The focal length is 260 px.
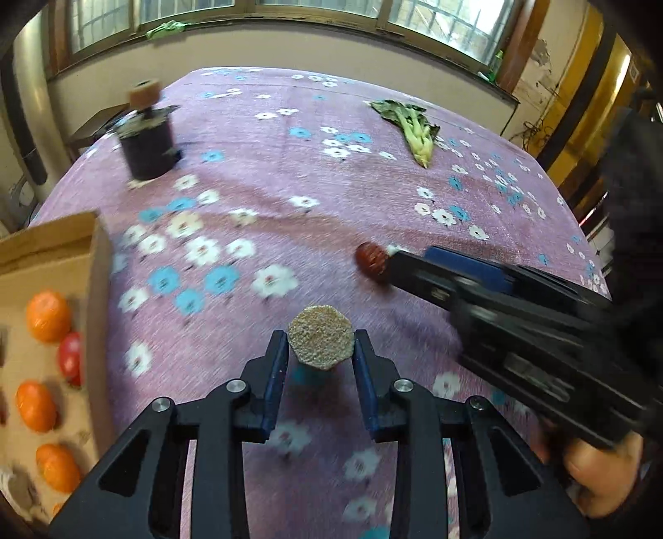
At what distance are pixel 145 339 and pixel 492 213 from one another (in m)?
0.357

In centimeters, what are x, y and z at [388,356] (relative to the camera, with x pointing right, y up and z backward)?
(4.3, -5.2, -14.7)

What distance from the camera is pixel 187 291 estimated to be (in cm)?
14.7

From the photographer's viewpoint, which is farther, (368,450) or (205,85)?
(205,85)

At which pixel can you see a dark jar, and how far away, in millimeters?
(148, 142), 167 millimeters

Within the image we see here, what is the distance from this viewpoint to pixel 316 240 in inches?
7.21

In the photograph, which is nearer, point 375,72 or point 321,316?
point 321,316

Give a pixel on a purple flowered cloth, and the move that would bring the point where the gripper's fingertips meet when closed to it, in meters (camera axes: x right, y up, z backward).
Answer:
[290, 173], offset (-0.026, 0.123, -0.089)

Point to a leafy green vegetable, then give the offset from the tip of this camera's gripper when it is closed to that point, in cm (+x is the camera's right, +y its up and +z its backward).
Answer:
(415, 129), offset (12.9, 22.5, -15.6)

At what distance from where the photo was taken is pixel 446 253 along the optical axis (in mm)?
141

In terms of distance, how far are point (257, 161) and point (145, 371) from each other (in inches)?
7.89

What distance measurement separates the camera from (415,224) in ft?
0.690

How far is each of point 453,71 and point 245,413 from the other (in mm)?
1353

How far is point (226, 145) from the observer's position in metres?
0.233

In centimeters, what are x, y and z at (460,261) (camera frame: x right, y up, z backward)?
(8.3, 0.6, -13.4)

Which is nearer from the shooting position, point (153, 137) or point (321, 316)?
point (321, 316)

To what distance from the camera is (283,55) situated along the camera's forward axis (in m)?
0.804

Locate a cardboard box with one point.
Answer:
(96, 265)

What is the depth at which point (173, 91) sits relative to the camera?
12.16 inches

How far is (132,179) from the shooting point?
0.191 metres

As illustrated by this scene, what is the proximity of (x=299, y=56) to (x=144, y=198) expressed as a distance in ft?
3.518

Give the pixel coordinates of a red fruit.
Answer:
(70, 356)
